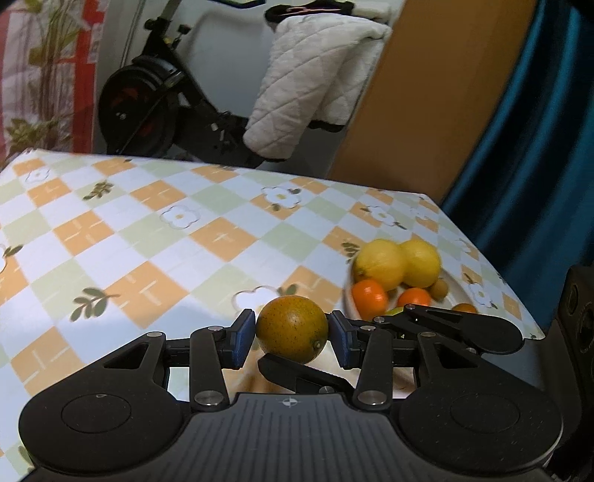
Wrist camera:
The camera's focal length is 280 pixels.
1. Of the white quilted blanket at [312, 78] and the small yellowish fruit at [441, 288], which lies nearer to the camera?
small yellowish fruit
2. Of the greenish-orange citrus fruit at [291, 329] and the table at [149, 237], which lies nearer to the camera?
greenish-orange citrus fruit
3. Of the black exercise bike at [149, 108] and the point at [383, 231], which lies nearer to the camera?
point at [383, 231]
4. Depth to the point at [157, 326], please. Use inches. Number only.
7.6
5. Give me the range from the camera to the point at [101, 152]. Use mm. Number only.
1092
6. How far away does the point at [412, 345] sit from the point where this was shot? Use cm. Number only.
9.7
